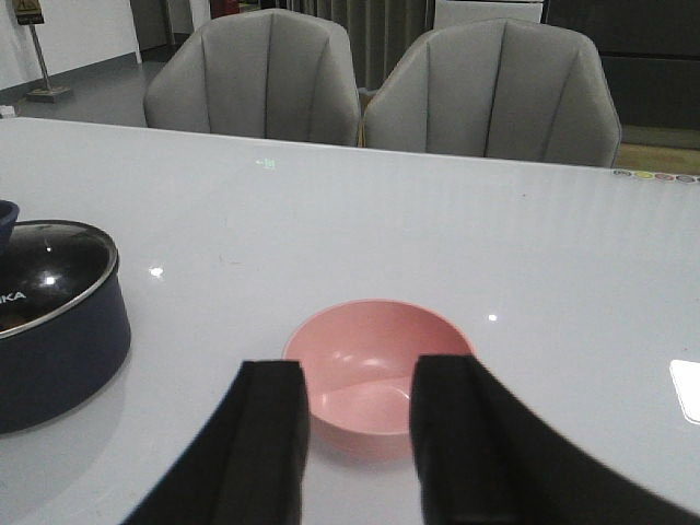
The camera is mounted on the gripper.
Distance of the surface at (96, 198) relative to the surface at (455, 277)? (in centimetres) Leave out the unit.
49.7
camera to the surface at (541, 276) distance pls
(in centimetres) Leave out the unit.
56.6
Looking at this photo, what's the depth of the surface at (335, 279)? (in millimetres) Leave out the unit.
562
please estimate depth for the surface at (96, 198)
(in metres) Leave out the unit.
0.739
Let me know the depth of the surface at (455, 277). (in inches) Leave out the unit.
22.2
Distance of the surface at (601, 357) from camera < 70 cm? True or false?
true
